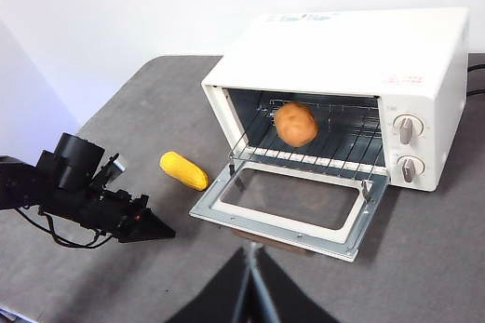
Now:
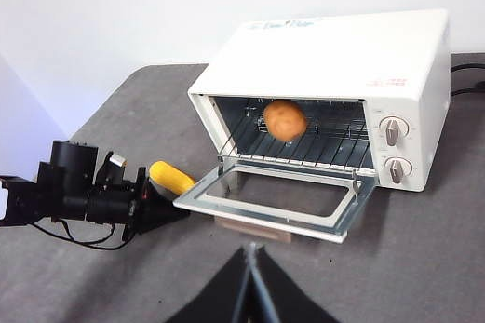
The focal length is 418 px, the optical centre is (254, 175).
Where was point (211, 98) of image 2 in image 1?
[225, 90]
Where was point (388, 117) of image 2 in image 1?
[403, 115]
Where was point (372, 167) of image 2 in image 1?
[384, 165]
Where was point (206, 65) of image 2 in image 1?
[220, 57]
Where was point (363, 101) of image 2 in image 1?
[378, 98]
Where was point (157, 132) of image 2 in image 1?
[169, 123]
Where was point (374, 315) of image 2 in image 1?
[380, 313]
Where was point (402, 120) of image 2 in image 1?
[417, 118]
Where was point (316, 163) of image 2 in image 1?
[330, 159]
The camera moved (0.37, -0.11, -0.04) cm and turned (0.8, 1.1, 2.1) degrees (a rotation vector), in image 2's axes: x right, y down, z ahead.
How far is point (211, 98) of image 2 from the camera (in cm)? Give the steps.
Same point in image 1: (225, 90)
Lens distortion: small
Corrected for the turn = (225, 90) rotated by (-0.8, -1.1, -2.1) degrees = (214, 97)
Parallax in x = 214 − 211 = 3 px, too small to triangulate
Depth ≈ 68.8 cm
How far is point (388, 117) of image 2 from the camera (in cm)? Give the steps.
Same point in image 1: (403, 115)
Lens distortion: small
Corrected for the turn = (403, 115) rotated by (-0.8, -1.1, -2.1) degrees = (392, 116)
Parallax in x = 392 − 388 = 4 px, too small to triangulate
Depth ≈ 54.1 cm
